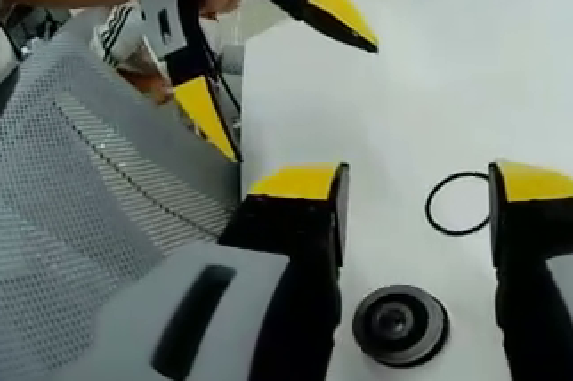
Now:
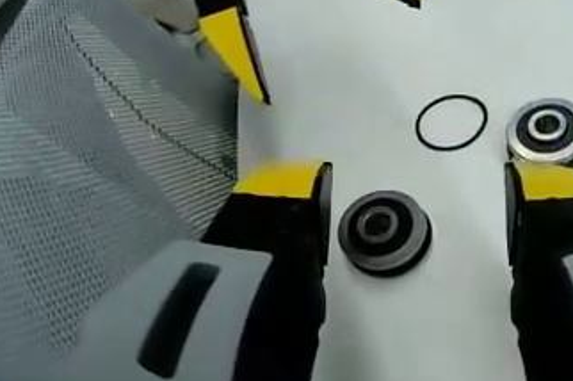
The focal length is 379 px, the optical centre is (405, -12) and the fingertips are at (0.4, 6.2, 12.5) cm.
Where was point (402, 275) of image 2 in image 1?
[420, 366]
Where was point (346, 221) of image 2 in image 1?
[360, 315]
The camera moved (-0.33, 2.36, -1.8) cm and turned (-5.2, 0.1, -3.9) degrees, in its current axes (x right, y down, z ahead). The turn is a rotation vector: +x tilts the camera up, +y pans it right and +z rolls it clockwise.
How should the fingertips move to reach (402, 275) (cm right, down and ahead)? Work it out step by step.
Match in image 1: (420, 366)
Lens distortion: too large to triangulate
Depth ≈ 13.4 cm
Right of the camera ≈ -0.1 cm
Down from the camera ≈ 12.9 cm
From the fingertips = (right, down, depth) − fingertips = (-0.1, 12.9, 13.4) − (0.4, 6.2, 12.5) = (-0.5, 6.7, 0.9) cm
Between the fingers? no
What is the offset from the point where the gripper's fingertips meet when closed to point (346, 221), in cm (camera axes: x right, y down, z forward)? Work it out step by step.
Match in image 1: (360, 315)
Lens distortion: too large to triangulate
Depth ≈ 15.1 cm
Right of the camera ≈ -2.8 cm
Down from the camera ≈ 10.9 cm
From the fingertips = (right, down, depth) − fingertips = (-2.8, 10.9, 15.1) − (0.4, 6.2, 12.5) = (-3.2, 4.7, 2.6) cm
Between the fingers? no
